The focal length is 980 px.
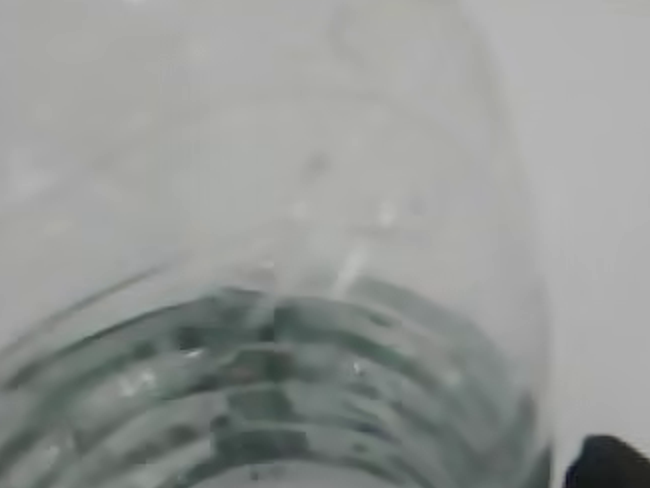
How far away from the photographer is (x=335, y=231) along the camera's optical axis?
274mm

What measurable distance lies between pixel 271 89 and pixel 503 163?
9.4cm

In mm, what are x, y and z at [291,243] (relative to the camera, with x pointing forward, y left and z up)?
(272, 9, 0)

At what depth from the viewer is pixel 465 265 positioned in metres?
0.26

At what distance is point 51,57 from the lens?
0.38 metres

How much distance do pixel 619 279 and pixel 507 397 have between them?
49mm

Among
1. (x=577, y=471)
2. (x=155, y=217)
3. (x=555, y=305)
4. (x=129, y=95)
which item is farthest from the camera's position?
(x=129, y=95)

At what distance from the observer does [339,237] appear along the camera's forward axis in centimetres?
27.1

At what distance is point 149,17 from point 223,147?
4.30 inches

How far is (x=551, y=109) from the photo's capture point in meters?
0.31

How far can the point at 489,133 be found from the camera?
1.003 ft

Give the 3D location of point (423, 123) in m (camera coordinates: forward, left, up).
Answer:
(0.315, -0.031, 0.038)

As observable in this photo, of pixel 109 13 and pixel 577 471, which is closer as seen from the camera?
pixel 577 471

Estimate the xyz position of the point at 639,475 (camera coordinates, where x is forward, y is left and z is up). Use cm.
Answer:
(10.3, -3.2, -2.4)

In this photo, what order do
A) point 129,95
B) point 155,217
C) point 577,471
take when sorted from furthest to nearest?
1. point 129,95
2. point 155,217
3. point 577,471

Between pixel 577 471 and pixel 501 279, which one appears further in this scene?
pixel 501 279

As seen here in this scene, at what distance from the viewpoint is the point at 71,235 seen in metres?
0.29

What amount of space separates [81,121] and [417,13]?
0.13 m

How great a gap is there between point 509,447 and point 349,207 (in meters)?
0.10

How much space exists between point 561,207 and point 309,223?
0.07 meters

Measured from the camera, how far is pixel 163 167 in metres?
0.31

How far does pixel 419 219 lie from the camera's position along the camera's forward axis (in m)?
0.27

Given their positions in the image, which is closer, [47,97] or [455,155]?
[455,155]
